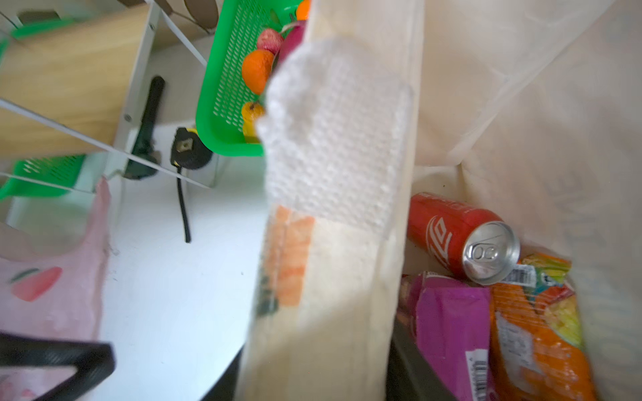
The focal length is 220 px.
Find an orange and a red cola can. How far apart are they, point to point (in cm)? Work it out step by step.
Orange: pixel (257, 63), depth ~ 35.9 cm
Red cola can: pixel (462, 233), depth ~ 19.5 cm
Difference in the image plane ~ 32.4 cm
Depth difference = 35.9 - 19.5 = 16.4 cm
Straight-line distance = sqrt(difference in the image plane**2 + depth difference**2) = sqrt(32.4**2 + 16.4**2) = 36.3 cm
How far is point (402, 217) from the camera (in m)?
0.061
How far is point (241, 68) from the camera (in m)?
0.376
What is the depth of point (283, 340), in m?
0.051
